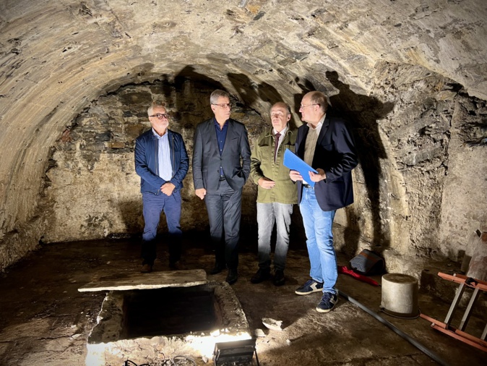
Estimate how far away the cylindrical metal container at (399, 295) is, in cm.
258.0
